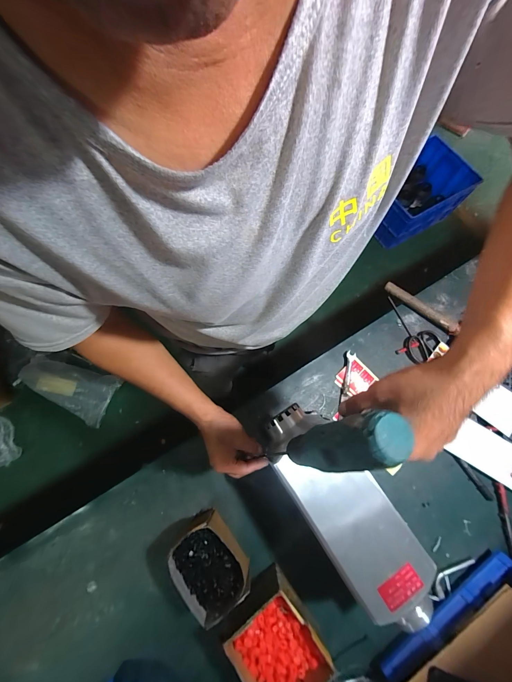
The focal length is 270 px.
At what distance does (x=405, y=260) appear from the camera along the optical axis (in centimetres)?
162.8

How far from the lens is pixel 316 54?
0.457 ft

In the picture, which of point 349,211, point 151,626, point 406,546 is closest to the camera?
point 349,211

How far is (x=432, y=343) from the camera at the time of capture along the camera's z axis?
29.02 inches

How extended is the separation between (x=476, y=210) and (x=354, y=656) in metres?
2.287

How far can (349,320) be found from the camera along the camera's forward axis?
155.4cm

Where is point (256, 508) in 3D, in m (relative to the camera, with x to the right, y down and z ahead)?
(0.002, 0.386, 0.621)

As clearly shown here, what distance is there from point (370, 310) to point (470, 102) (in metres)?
1.416

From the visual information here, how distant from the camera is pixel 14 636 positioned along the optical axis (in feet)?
1.769

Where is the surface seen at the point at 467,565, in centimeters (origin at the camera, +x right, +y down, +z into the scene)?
(46.5, 49.3, 59.3)

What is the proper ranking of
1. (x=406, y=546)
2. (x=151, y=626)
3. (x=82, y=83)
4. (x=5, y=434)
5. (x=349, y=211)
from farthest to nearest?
(x=5, y=434) → (x=151, y=626) → (x=406, y=546) → (x=349, y=211) → (x=82, y=83)

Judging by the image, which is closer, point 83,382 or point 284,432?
point 284,432

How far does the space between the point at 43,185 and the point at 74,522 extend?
725 millimetres

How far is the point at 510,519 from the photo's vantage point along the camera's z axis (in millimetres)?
620

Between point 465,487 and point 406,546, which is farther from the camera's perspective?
point 465,487

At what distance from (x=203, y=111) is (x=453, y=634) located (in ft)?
2.827

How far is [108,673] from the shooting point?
0.520m

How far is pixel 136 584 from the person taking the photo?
1.872ft

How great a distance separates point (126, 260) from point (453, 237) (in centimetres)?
204.2

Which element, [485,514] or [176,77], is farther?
[485,514]

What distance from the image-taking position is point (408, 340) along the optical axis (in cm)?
74.2

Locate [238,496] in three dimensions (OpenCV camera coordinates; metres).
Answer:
(-0.040, 0.359, 0.622)

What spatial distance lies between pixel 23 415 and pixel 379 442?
5.800 ft
